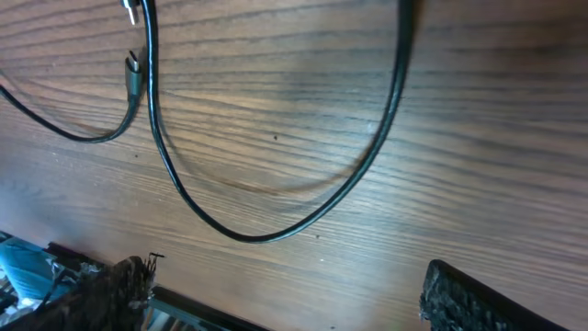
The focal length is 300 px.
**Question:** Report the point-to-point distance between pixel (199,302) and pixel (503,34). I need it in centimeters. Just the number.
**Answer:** 49.6

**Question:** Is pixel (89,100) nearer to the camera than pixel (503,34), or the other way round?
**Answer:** pixel (503,34)

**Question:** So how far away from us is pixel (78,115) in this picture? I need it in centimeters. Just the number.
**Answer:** 23.6

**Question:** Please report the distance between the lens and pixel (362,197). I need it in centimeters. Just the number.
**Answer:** 17.4

